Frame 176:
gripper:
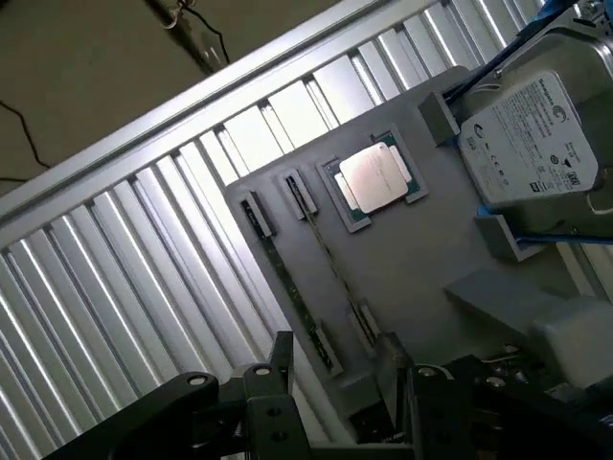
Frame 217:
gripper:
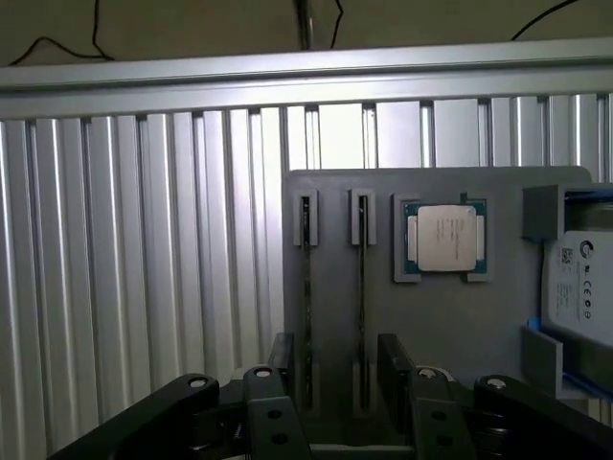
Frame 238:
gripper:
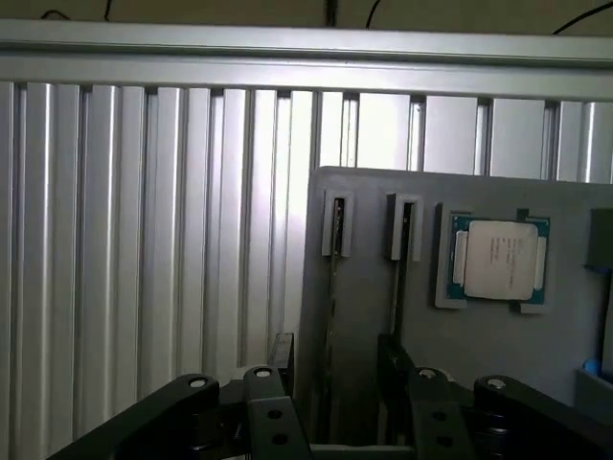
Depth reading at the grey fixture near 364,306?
8.6 inches
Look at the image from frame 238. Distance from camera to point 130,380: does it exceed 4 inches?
Yep
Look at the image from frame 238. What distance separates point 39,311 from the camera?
9.2 inches
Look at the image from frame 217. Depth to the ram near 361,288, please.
9.9 inches
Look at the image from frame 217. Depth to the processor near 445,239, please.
9.4 inches
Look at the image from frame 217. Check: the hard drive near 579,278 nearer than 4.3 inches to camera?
Nope
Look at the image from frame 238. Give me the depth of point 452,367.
8.6 inches
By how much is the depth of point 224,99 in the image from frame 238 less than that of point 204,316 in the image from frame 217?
1.7 inches
